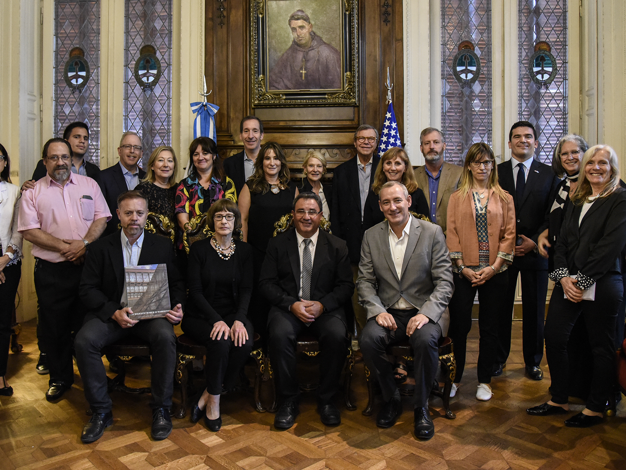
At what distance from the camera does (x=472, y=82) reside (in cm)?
583

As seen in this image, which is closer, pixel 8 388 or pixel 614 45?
pixel 8 388

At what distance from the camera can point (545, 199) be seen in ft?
12.2

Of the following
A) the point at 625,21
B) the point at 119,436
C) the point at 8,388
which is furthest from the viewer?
the point at 625,21

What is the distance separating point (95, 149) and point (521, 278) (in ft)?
15.6

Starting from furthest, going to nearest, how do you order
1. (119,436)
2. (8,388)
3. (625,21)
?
(625,21) → (8,388) → (119,436)

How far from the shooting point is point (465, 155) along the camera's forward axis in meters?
5.91

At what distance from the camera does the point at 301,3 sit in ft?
18.6

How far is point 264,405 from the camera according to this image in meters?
3.32

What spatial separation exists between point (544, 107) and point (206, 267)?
4396 millimetres

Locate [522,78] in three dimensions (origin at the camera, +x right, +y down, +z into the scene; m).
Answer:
(2.29, -1.71, 5.80)

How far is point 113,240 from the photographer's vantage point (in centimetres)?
320

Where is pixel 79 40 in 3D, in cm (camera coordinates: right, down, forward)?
(-268, -224, 596)

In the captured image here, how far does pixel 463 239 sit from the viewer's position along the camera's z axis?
3.39 meters

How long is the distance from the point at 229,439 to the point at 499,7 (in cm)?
521

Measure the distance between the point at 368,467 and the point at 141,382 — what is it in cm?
192

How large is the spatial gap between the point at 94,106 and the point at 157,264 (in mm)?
3704

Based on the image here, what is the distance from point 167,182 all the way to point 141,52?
2839 millimetres

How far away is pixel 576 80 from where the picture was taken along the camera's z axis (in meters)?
5.74

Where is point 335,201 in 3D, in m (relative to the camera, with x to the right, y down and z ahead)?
(0.17, -0.26, 4.00)

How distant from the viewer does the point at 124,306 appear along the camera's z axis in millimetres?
3106

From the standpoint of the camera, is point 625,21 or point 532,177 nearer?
point 532,177
